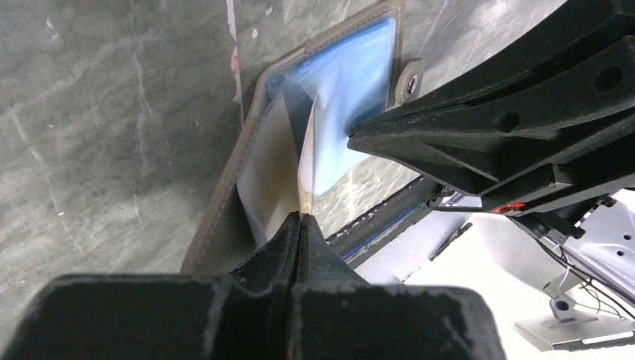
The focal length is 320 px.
[request] checking depth order, the surface at (x=61, y=229) or the surface at (x=87, y=61) nearer the camera?
[reply] surface at (x=87, y=61)
[request] For this image, determine the depth of the surface at (x=535, y=148). (in centimetres) Leave out the unit.
[reply] 14.0
[request] Which is the far one, the surface at (x=509, y=165) or the surface at (x=484, y=249)?
[reply] surface at (x=484, y=249)
[request] how much further back is the surface at (x=238, y=197) compared to the surface at (x=169, y=84)
(in centimetres) Leave out the unit.
[reply] 2.5
